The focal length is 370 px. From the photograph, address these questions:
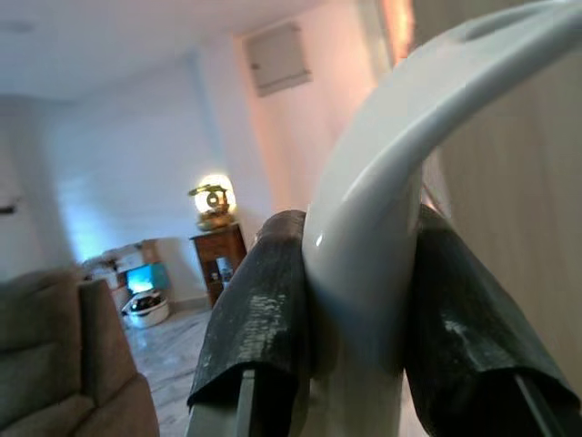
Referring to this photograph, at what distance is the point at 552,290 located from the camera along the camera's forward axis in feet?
2.744

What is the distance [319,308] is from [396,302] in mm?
14

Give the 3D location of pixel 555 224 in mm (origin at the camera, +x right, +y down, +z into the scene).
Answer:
(578, 25, 806)

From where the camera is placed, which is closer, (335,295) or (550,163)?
(335,295)

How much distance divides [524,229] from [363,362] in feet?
2.992

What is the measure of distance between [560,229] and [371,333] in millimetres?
938

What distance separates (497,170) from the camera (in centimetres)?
81.1

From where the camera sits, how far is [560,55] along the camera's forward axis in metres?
0.070

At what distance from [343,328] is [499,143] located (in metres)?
0.872

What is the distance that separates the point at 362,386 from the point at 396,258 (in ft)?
0.098

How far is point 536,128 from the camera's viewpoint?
775 mm

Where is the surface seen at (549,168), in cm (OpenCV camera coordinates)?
(55.2, -9.4, 78.5)

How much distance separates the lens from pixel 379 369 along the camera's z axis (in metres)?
0.069

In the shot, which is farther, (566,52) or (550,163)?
(550,163)

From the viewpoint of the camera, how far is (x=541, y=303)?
0.850 meters

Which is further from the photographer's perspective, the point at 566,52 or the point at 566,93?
the point at 566,93

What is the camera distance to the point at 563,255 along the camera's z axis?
2.671ft

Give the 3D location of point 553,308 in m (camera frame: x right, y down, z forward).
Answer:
(0.601, 0.219, 0.844)

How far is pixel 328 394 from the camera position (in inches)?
3.02

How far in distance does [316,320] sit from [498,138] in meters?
0.872

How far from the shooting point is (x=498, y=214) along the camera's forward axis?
83.2 cm
